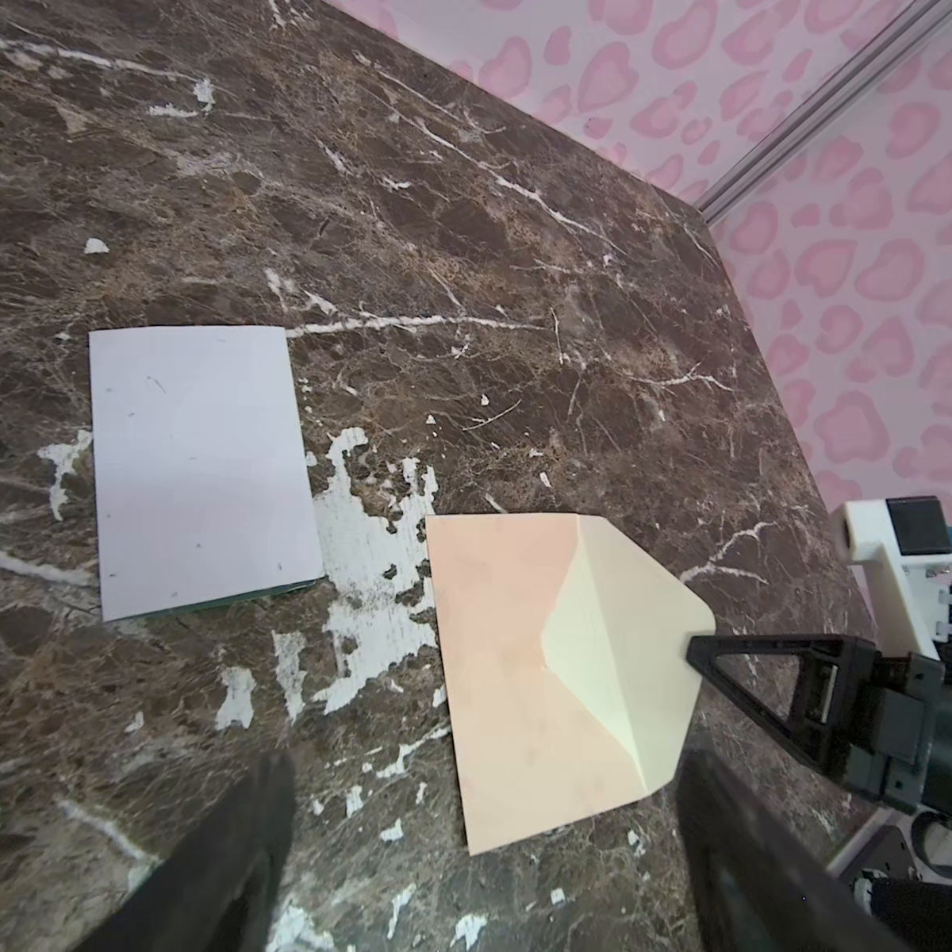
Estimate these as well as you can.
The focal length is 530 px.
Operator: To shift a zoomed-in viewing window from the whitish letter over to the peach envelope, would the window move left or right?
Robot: right
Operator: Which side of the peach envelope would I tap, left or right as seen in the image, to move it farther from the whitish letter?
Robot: left
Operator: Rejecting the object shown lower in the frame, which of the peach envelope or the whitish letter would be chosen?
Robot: the whitish letter
